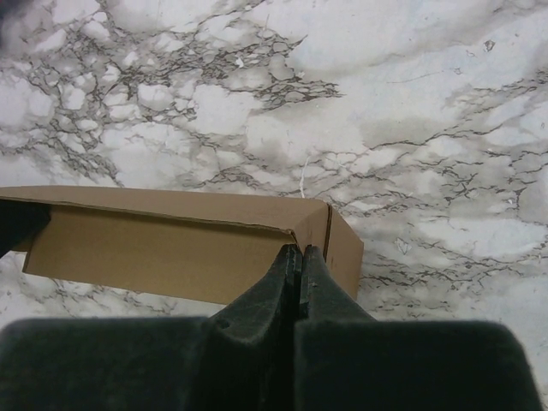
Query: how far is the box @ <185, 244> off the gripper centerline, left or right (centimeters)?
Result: left 6.4cm
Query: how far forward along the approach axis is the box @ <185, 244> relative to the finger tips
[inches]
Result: 1.1in
